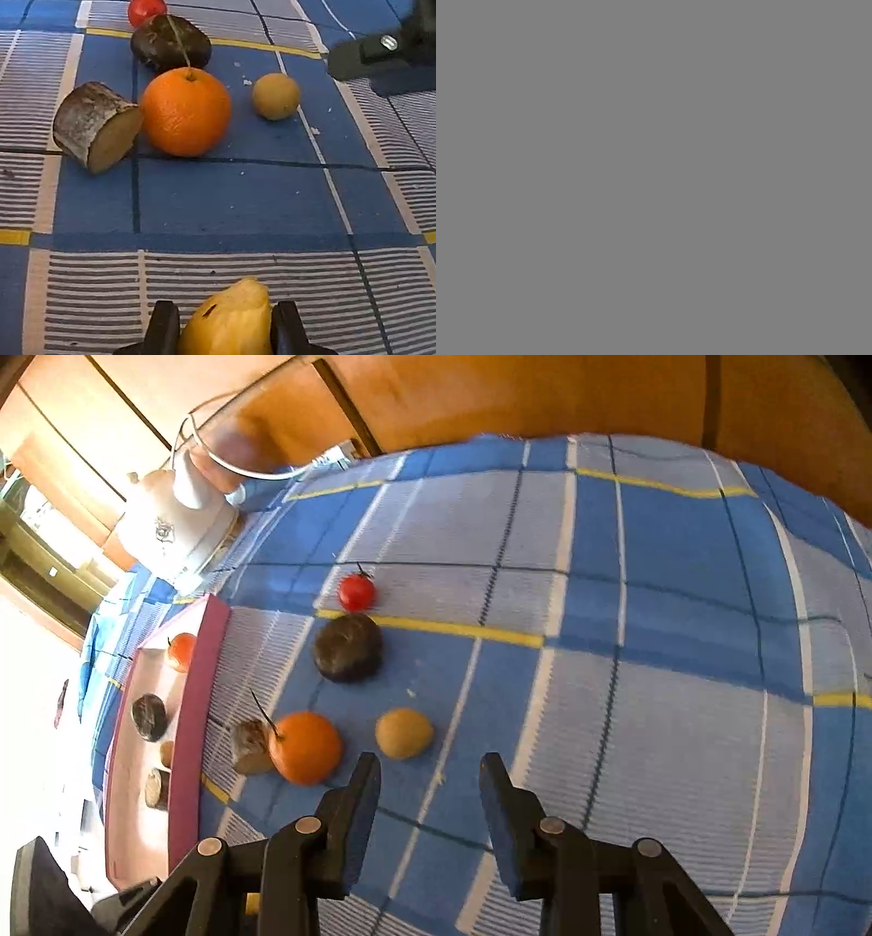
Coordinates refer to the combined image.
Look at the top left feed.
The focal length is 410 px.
Let me know the depth of the spot at column 293, row 200.

Close to 18.7 centimeters.

Could you estimate how far the spot at column 357, row 205 is from the camera?

19.4 centimeters.

The small tan fruit @ column 275, row 96 and the dark brown fruit @ column 171, row 41: distance?

Just about 6.4 centimeters.

Depth to the dark brown fruit @ column 171, row 41, please.

Roughly 21.7 centimeters from the viewpoint.

What's the depth to the cherry tomato @ column 147, row 7?

Close to 24.6 centimeters.

Is the spot at column 45, row 243 located more distant from the camera compared to the small tan fruit @ column 275, row 96?

Nope.

